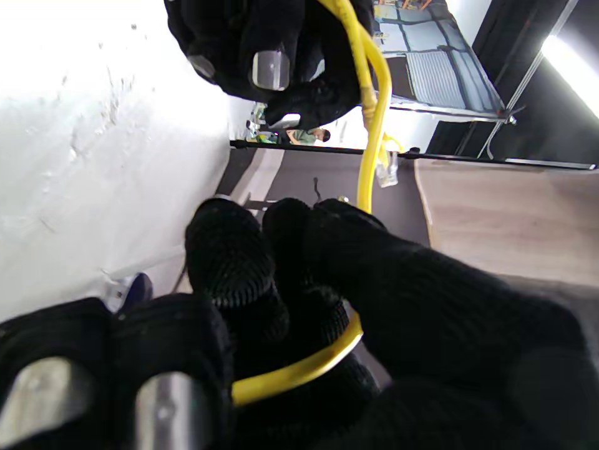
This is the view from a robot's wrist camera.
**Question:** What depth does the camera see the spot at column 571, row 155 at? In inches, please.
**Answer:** 139 inches

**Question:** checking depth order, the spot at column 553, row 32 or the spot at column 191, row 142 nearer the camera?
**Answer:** the spot at column 191, row 142

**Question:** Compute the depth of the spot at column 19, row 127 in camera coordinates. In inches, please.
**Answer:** 10 inches

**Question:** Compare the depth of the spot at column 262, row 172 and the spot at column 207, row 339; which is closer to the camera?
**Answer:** the spot at column 207, row 339

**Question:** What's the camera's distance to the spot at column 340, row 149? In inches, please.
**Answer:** 45 inches

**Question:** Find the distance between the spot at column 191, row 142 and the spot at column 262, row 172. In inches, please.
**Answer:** 17 inches

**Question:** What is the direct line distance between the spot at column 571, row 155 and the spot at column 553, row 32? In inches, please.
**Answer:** 50 inches

